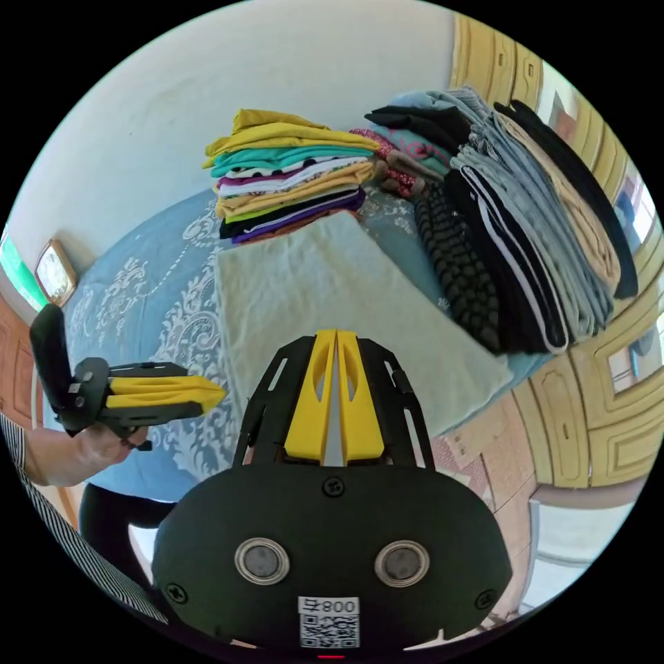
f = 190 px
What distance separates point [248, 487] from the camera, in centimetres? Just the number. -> 4.3
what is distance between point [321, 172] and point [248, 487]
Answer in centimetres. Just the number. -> 52.0
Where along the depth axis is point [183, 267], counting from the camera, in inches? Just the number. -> 18.6
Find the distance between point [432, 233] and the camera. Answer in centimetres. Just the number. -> 37.8
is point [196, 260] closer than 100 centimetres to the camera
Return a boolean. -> true
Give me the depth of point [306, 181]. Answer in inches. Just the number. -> 14.2
